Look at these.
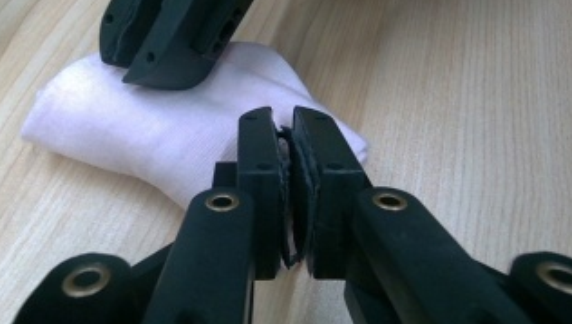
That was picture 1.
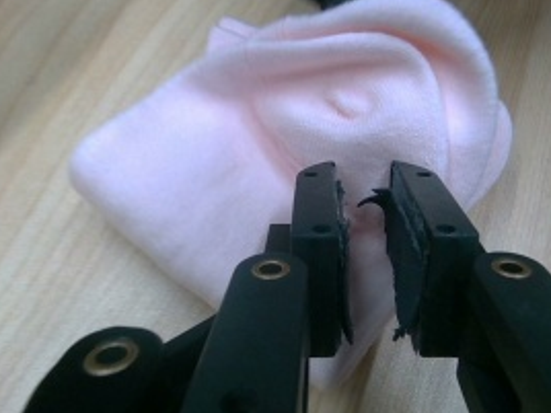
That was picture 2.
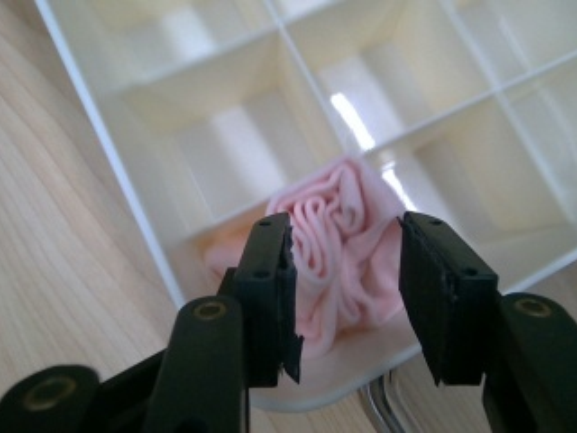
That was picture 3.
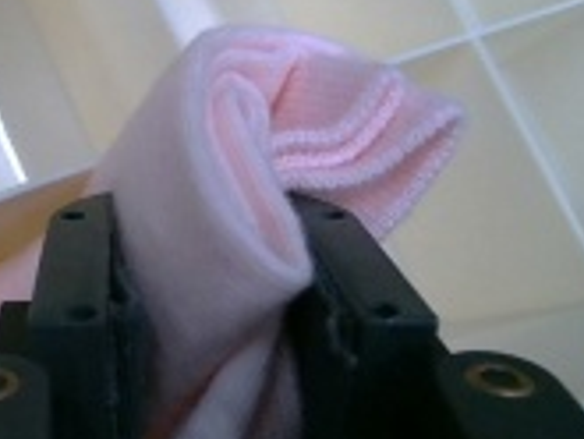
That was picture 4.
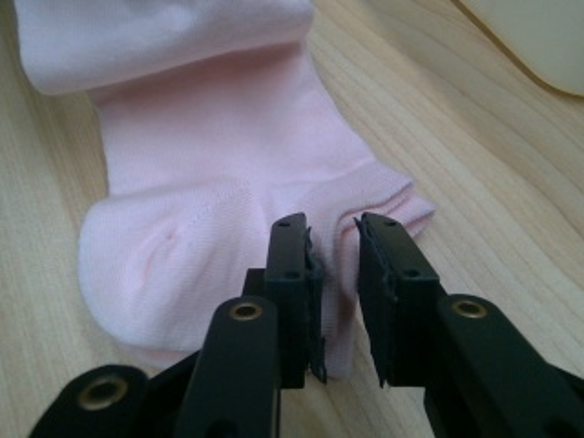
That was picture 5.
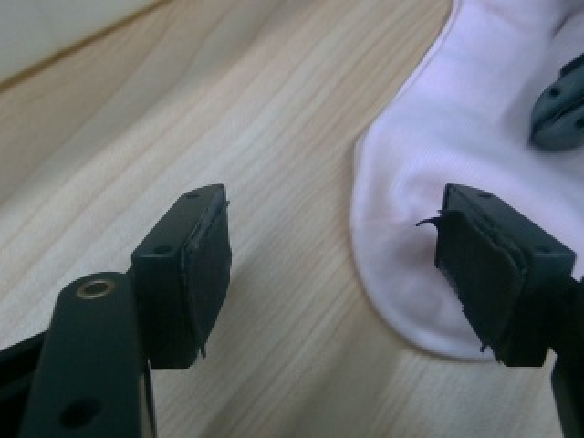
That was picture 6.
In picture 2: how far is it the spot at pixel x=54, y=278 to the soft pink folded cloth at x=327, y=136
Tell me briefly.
My estimate is 8.0 centimetres.
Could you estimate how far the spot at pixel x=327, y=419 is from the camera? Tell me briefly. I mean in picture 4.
About 8.0 centimetres.
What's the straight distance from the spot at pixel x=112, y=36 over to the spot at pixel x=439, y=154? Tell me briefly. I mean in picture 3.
Around 16.4 centimetres.
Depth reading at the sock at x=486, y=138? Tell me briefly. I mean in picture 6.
Depth: 12.5 centimetres.
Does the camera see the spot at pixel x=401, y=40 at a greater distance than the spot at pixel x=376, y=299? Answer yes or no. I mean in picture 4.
Yes
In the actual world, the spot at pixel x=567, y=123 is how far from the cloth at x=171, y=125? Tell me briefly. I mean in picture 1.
roughly 13.1 centimetres
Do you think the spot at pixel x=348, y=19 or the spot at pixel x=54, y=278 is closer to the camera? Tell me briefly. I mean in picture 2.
Looks like the spot at pixel x=348, y=19.
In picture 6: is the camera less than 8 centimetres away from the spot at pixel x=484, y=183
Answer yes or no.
No
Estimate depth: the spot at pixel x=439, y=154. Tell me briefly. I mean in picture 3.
18.7 centimetres from the camera.
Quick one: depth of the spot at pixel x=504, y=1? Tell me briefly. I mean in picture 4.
About 21.5 centimetres from the camera.
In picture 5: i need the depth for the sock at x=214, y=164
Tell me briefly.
Depth: 12.0 centimetres.
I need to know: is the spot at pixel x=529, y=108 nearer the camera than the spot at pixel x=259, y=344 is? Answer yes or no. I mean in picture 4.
No
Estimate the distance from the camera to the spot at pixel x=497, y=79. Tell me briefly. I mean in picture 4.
I'd say 16.3 centimetres.
